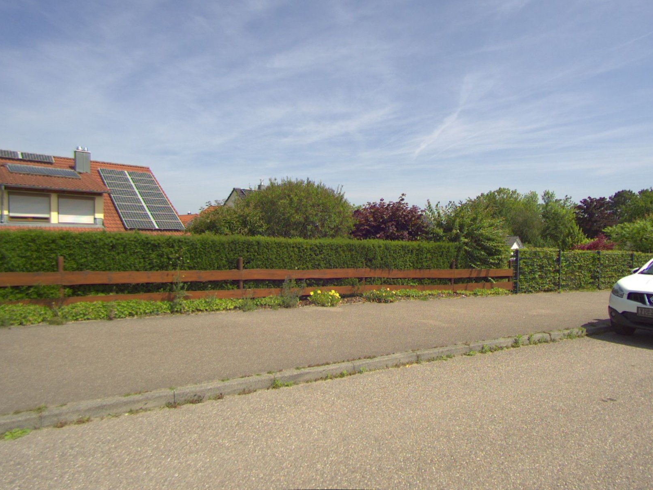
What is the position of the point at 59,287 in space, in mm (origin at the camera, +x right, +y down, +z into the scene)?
(-4176, 633, 6369)

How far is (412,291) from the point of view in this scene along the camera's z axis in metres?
10.0

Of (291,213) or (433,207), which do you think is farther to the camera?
(433,207)

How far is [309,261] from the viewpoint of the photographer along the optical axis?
344 inches

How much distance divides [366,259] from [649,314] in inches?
211

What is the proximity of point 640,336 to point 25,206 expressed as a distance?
22.0 meters

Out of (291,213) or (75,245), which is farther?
(291,213)

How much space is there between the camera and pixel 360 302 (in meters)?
8.47

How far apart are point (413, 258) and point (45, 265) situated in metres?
7.67

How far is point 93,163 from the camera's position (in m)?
24.3

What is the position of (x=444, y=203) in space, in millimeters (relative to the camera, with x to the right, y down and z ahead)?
(3791, -1255, 12791)

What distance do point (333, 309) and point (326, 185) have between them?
4.09 m

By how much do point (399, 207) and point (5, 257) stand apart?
10.1m

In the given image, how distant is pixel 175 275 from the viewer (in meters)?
7.21

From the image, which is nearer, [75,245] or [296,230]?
[75,245]

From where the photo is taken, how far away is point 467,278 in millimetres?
11550

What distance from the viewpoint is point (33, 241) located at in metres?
6.30

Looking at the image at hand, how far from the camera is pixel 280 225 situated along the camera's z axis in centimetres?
972

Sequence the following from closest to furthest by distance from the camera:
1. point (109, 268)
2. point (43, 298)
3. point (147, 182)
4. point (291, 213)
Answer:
point (43, 298), point (109, 268), point (291, 213), point (147, 182)

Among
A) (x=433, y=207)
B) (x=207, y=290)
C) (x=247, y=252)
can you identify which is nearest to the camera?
(x=207, y=290)

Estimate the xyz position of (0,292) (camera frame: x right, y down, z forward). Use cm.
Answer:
(-486, 68, 609)

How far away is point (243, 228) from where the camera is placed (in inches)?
365

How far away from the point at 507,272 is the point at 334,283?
6107 mm
